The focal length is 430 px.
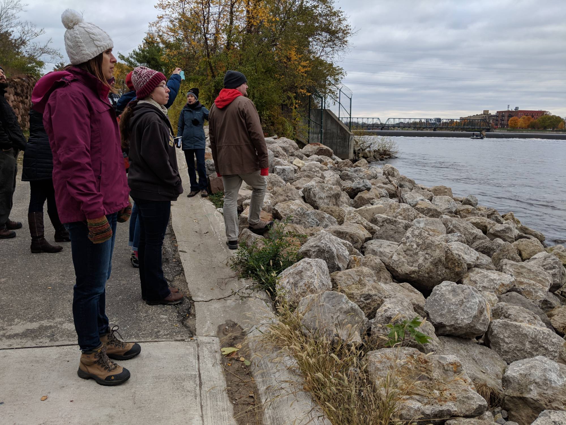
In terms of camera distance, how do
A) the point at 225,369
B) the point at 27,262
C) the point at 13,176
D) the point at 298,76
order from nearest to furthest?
the point at 225,369, the point at 27,262, the point at 13,176, the point at 298,76

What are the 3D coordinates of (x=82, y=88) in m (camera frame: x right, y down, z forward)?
(-1.13, -0.70, 2.42)

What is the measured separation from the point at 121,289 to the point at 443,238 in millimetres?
3965

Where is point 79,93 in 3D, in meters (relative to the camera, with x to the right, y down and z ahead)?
(-1.12, -0.66, 2.38)

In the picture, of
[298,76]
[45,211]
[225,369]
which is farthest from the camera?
[298,76]

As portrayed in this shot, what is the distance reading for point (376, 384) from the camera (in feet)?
7.87

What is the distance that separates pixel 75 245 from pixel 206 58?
13.1 m

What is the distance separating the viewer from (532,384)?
9.02ft

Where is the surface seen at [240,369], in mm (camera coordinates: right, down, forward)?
(-297, 1085, 2984)

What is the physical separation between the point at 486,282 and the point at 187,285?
3.28 m

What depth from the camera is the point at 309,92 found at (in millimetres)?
20609

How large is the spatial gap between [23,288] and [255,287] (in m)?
2.14

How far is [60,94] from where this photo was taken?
2.32 m

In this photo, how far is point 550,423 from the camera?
7.38 ft

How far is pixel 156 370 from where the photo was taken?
2.81m

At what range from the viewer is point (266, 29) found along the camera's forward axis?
16.1 meters

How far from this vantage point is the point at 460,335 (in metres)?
3.58

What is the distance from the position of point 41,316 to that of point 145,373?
1286mm

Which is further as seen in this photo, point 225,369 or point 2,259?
point 2,259

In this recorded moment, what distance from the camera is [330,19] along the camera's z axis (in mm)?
23609

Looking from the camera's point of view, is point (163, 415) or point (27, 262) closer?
point (163, 415)

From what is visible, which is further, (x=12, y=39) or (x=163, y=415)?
(x=12, y=39)

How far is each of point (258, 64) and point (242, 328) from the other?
1223cm
